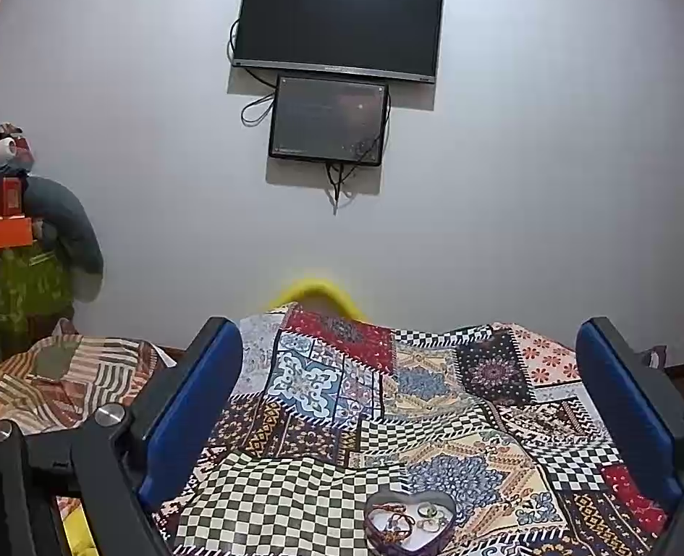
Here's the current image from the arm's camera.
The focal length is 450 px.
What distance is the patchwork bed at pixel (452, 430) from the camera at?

Maybe 25.3 in.

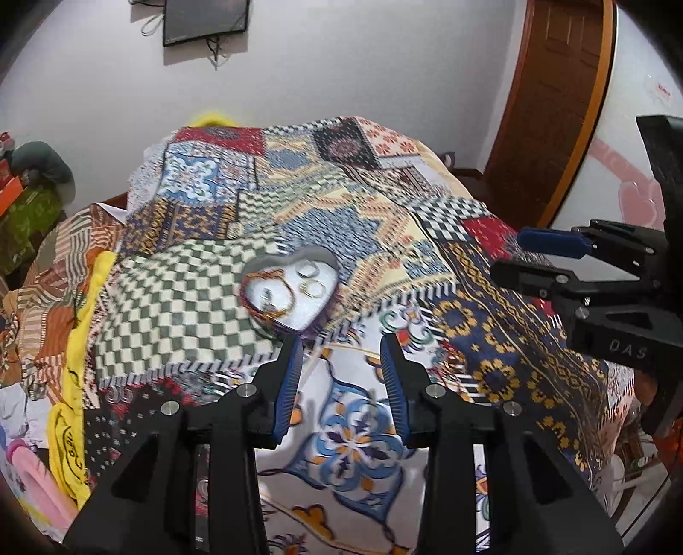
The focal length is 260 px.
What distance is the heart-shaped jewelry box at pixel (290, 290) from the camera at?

Maybe 9.8 in.

